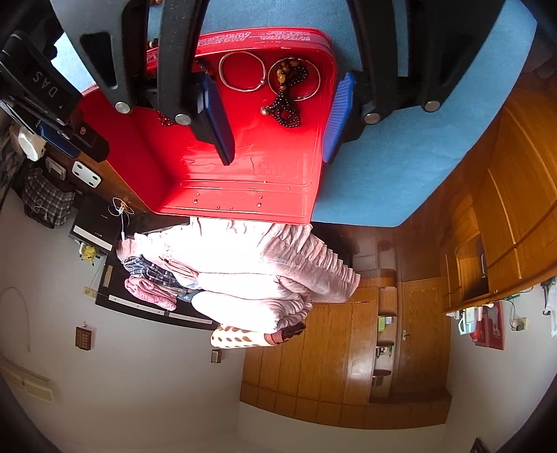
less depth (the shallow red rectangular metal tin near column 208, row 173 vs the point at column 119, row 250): the shallow red rectangular metal tin near column 208, row 173
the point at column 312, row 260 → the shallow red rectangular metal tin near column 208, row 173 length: 3 feet
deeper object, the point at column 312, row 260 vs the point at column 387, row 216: the point at column 312, row 260
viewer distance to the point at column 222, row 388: 9 feet
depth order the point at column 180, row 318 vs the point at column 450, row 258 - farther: the point at column 180, row 318
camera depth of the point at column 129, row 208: 5 feet
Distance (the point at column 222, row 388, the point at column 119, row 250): 9 feet
